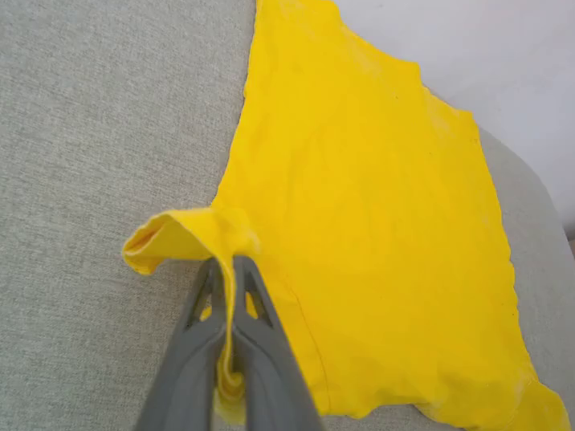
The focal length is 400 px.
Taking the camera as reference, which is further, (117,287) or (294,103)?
(294,103)

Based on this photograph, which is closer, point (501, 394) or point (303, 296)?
point (303, 296)

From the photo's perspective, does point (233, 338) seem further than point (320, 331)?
No

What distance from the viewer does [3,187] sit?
0.162 meters

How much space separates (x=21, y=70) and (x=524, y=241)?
534 mm

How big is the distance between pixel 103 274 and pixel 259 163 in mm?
115

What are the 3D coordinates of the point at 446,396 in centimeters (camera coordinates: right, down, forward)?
(10.6, 12.2, 27.9)

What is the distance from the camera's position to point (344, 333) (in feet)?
0.787

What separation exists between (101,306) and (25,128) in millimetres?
92

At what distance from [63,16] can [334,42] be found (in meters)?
0.238

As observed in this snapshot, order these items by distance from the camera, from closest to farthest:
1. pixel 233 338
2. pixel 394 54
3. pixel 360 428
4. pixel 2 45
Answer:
1. pixel 233 338
2. pixel 2 45
3. pixel 360 428
4. pixel 394 54

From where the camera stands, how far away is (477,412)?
0.302 m

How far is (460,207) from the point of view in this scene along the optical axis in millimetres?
401

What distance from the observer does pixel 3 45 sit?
7.13 inches

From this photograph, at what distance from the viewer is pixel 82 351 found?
166 mm

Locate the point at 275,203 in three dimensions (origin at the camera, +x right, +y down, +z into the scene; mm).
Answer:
(-7, -7, 244)

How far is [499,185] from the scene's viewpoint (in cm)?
52.5

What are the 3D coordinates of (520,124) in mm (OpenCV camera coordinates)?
(443, -174, 802)

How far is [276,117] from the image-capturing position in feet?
0.897

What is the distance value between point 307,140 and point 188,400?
23.6cm

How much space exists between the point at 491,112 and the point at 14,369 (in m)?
0.829

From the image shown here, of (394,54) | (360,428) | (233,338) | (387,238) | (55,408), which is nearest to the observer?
(233,338)

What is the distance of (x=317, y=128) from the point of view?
296mm
